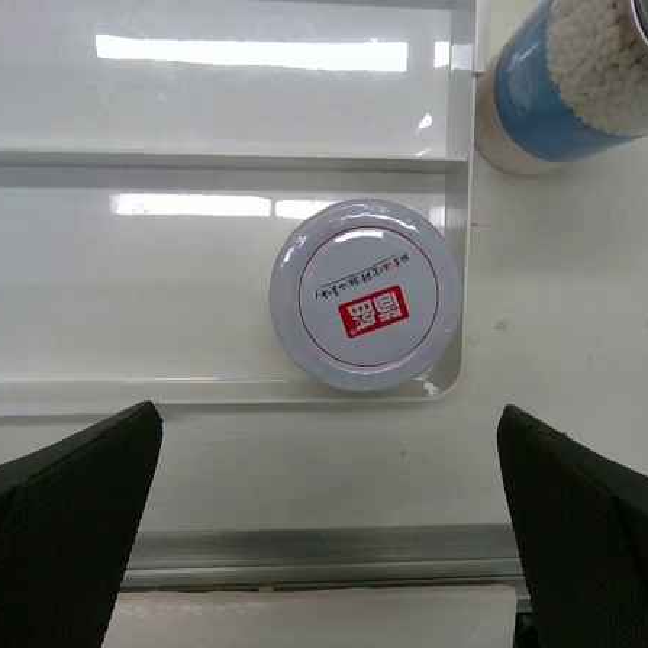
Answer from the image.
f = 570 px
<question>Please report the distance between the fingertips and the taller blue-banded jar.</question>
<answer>5in</answer>
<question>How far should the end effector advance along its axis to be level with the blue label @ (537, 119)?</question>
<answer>5in</answer>
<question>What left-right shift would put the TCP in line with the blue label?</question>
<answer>right: 3in</answer>
